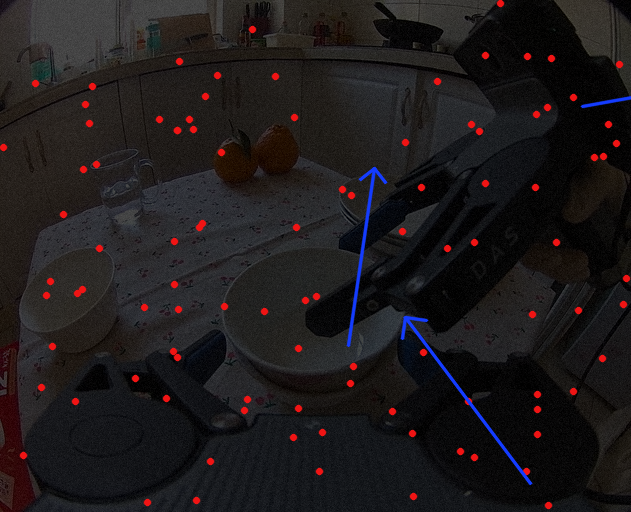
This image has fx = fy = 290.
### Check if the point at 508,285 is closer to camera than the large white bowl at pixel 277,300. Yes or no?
no

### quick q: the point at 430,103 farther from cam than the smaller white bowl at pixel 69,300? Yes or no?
yes

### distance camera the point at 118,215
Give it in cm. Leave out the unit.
36.5

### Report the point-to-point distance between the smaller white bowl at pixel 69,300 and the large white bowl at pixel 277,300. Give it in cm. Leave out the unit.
22.4

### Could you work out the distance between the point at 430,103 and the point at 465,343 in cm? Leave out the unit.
88.7

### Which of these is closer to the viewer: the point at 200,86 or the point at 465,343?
point at 465,343

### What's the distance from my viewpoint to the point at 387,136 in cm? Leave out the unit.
101.3

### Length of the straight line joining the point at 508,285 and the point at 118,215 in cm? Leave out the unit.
53.9

